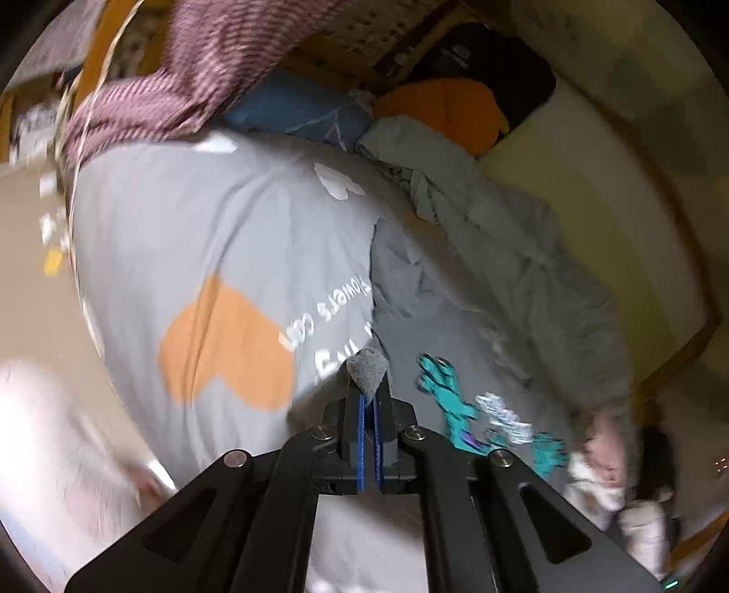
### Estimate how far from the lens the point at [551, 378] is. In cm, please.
60

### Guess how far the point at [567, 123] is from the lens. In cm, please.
75

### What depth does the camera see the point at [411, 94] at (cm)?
82

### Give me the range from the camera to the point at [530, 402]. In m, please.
0.45

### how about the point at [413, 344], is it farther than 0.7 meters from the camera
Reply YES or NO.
NO

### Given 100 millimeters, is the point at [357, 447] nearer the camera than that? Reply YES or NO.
YES

